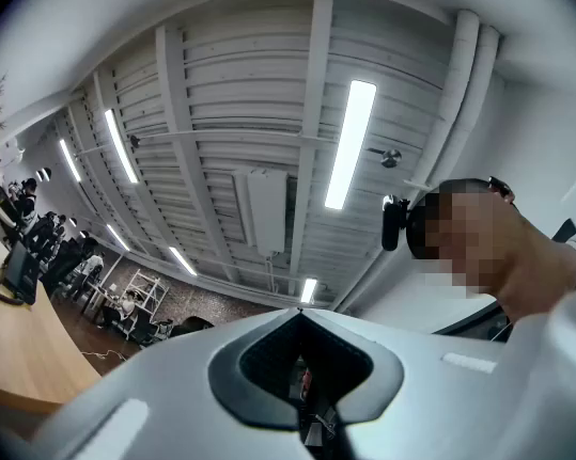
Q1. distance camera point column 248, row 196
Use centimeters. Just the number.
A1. 216.2

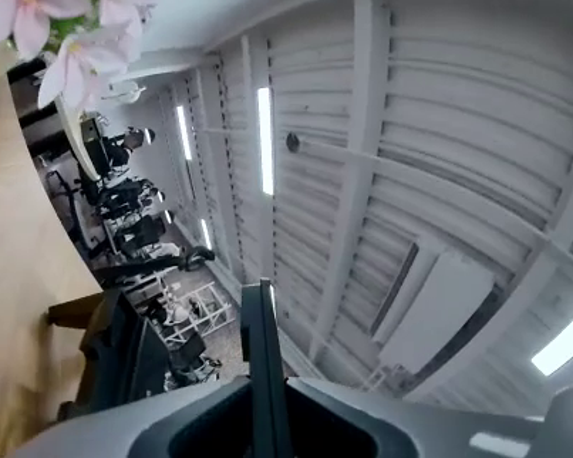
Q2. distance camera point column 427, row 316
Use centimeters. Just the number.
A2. 169.2

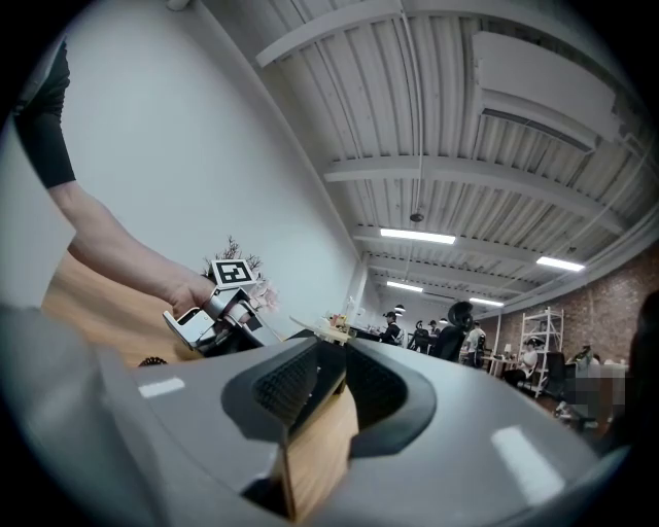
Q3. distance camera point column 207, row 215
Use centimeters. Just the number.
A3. 104.1

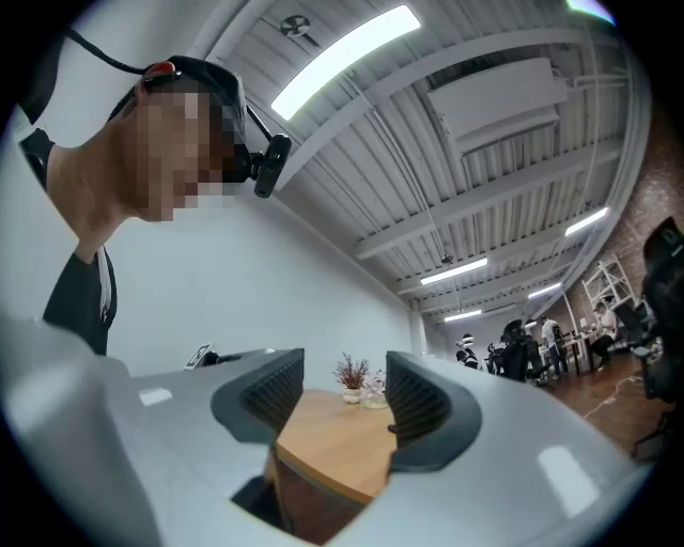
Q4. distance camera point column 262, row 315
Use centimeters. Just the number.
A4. 133.8

